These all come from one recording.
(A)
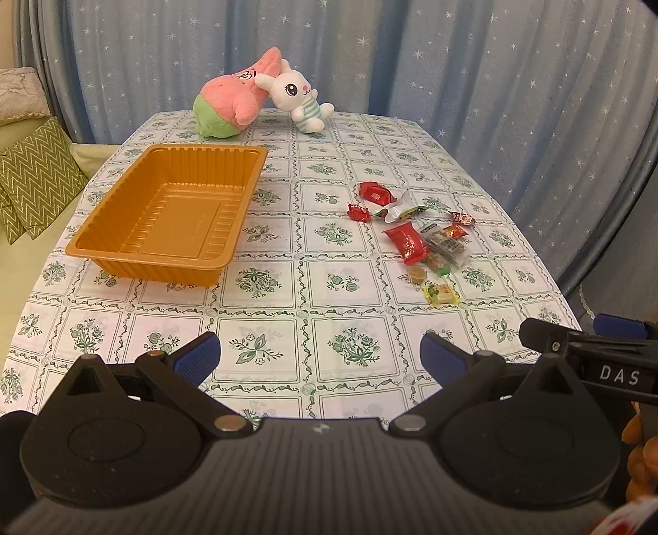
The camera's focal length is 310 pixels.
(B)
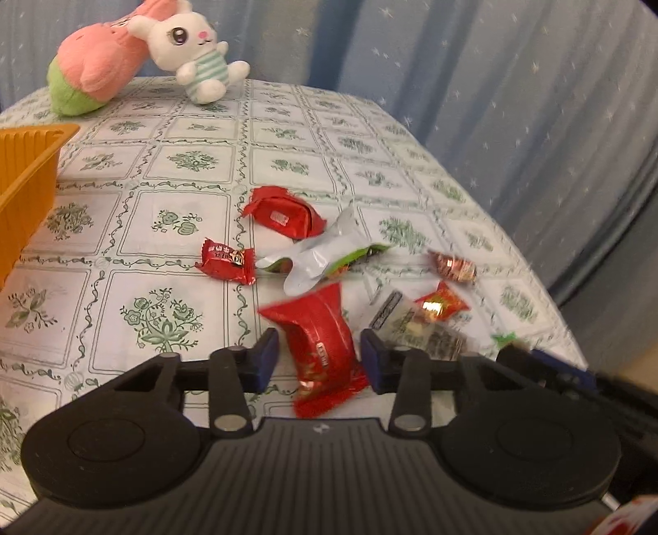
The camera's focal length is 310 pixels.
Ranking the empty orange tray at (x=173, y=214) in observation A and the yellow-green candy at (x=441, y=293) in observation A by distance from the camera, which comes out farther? empty orange tray
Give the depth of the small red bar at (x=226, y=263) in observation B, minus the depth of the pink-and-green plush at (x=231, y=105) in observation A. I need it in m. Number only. -0.355
